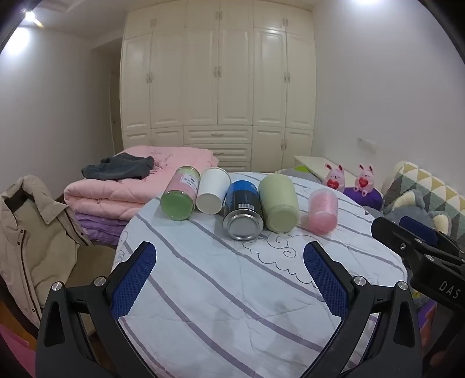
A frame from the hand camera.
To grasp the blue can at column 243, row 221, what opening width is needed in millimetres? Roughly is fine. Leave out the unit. 59
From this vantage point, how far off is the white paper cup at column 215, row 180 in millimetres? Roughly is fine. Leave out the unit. 370
